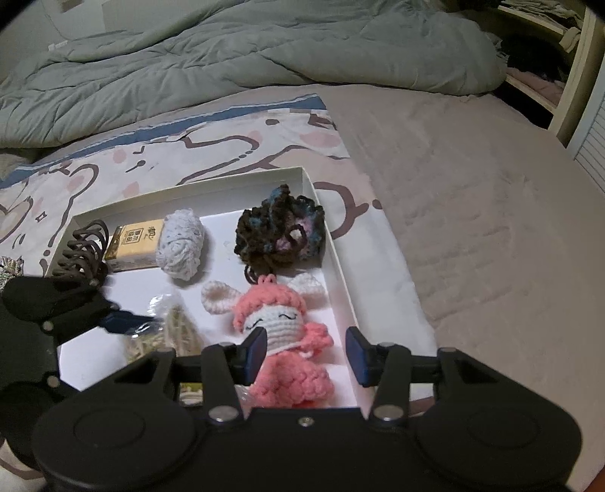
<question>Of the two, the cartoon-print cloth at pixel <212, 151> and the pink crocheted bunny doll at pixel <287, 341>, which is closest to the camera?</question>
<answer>Pretty sure it's the pink crocheted bunny doll.</answer>
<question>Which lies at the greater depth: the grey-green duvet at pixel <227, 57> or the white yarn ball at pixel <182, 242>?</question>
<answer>Looks like the grey-green duvet.</answer>
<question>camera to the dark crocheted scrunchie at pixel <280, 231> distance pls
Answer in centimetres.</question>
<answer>Roughly 25.3 cm.</answer>
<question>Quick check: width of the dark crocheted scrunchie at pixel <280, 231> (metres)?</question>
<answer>About 0.092 m.</answer>
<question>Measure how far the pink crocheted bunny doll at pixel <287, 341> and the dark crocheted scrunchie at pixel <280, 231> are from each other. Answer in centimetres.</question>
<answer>I get 10.2 cm.</answer>
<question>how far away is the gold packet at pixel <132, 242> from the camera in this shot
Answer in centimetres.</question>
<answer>26.8 cm or so.</answer>
